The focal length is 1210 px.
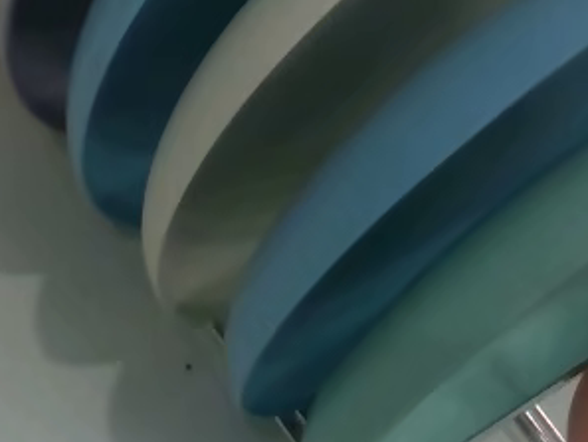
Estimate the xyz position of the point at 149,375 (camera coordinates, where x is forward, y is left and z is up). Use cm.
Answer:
(39.4, 4.7, -5.1)

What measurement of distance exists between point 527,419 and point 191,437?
5.27 inches

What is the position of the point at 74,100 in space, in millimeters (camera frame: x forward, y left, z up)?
(317, 57, 31)

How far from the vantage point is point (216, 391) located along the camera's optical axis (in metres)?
0.402

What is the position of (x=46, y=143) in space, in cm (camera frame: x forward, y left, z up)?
(41.9, 8.5, 2.7)

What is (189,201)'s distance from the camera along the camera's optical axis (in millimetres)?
309

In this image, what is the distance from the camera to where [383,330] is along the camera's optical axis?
29.1 centimetres

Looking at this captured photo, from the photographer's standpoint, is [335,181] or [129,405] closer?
[335,181]

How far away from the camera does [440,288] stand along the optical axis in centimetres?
27.3

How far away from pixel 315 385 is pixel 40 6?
132 millimetres

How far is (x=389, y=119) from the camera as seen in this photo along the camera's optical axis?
0.890 ft

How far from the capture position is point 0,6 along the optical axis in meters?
0.330

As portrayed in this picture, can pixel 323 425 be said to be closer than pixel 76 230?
Yes

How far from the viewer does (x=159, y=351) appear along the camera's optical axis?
40.0cm

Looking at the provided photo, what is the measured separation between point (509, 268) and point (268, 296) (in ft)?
0.216

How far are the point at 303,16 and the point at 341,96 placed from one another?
10.8 centimetres

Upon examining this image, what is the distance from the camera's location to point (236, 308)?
0.316m

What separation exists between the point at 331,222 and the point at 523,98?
0.051 metres

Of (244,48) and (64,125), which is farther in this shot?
(64,125)

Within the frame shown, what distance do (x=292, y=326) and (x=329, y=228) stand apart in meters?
0.040

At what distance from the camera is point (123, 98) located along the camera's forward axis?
32.5 cm
